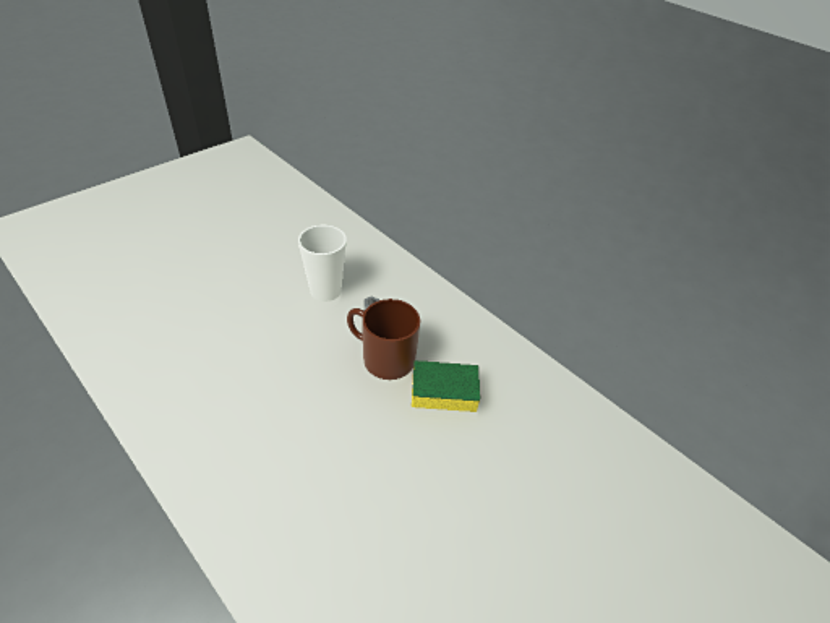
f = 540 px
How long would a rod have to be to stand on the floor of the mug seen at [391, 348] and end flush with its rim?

about 0.08m

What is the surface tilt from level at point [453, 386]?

about 0°

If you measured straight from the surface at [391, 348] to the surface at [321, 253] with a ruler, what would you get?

about 0.19m

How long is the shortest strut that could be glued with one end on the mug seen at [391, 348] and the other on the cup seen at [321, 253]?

about 0.08m

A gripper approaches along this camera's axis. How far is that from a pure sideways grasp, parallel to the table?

about 46°

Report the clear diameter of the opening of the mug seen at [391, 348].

about 0.07m

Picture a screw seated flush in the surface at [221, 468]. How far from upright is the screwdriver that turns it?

about 0°

